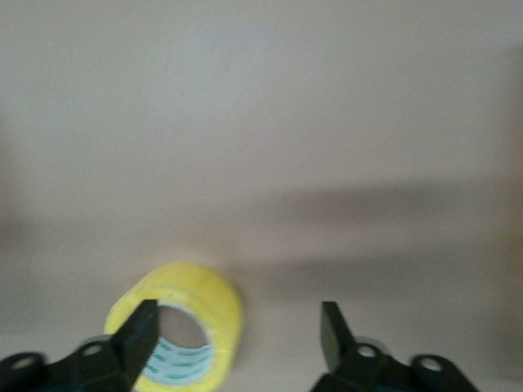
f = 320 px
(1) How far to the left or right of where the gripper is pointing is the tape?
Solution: Left: 4.5 cm
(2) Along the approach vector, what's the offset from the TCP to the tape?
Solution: 7.9 cm
